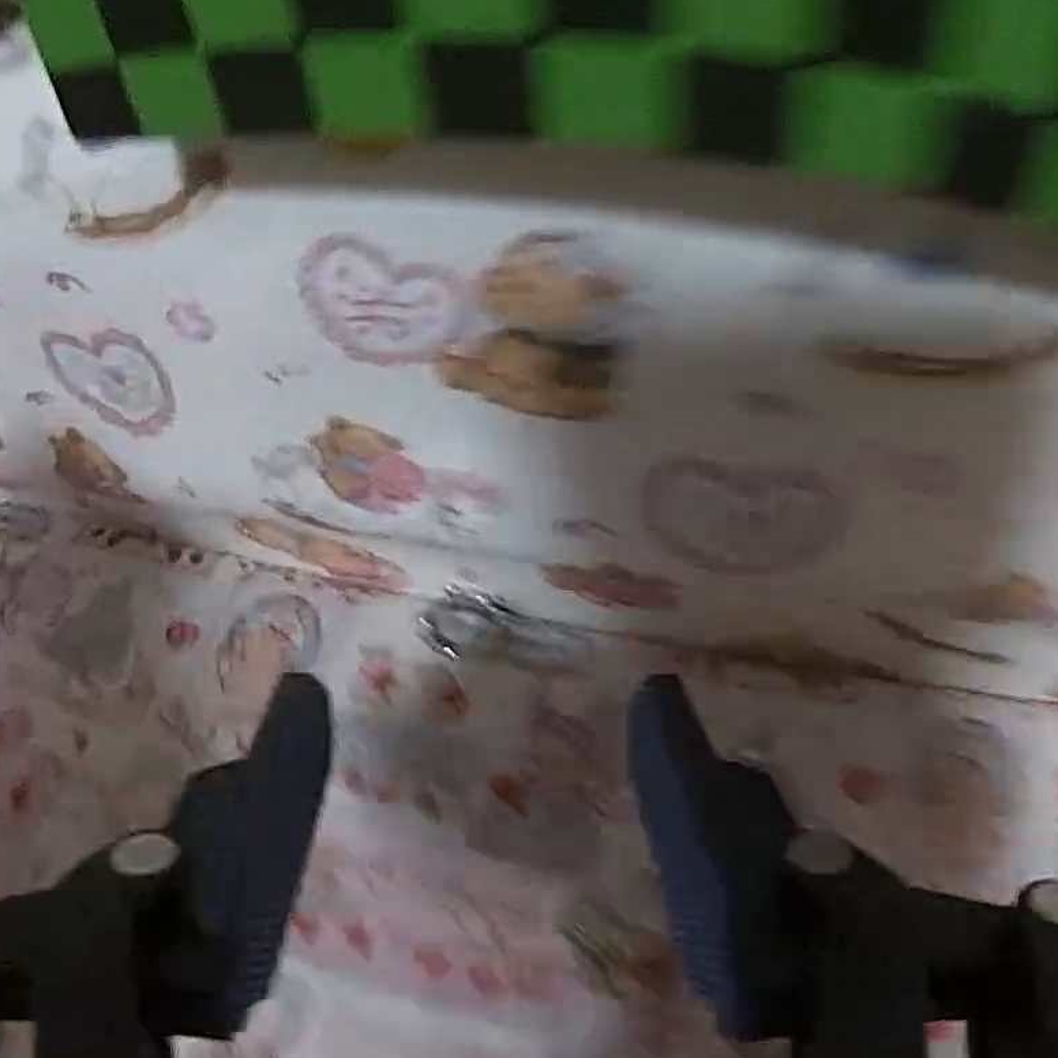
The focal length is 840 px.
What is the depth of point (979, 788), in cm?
15.9
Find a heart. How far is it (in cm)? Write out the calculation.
Position in the image: (391, 312)
Opposite edges: (297, 278), (456, 331)
Apparent size = sqrt((456 - 297)^2 + (331 - 278)^2) = 168 px
Actual size: about 2.8 cm
Distance = focal length * actual size / apparent size = 840 * 2.8 / 168 = 14.0 cm
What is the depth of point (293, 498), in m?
0.176
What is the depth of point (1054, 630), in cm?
14.5
